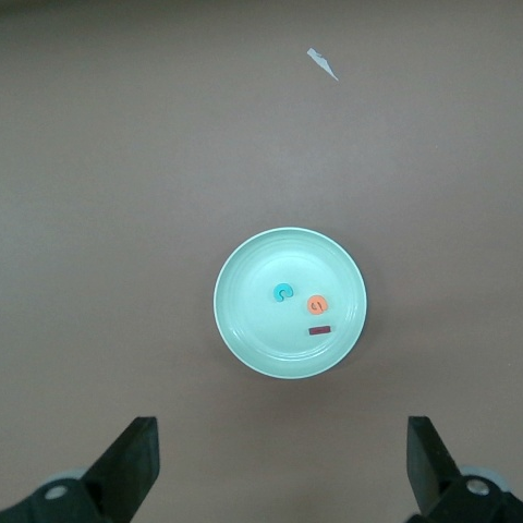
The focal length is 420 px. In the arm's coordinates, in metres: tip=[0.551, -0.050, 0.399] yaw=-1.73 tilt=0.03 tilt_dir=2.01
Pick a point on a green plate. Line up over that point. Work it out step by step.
Green plate: pixel (289, 286)
Going straight down, the gripper lands at: (310, 282)
Offset right in the image ≈ -0.028 m
Offset up in the image ≈ -0.004 m
Image right, in the arm's axes = (cos(yaw), sin(yaw)) = (cos(-1.73), sin(-1.73)) = (-0.159, -0.987)
Image up, in the arm's axes = (-sin(yaw), cos(yaw)) = (0.987, -0.159)
Move = offset right × image right + offset up × image up = -0.028 × (-0.159, -0.987) + (-0.004) × (0.987, -0.159) = (0.001, 0.028) m
Target = tip + move = (0.551, -0.050) + (0.001, 0.028) = (0.552, -0.022) m
Distance to move = √(0.001² + 0.028²) = 0.028 m
Lined up already (within 0.02 m)? 0.028 ≥ 0.02, so no
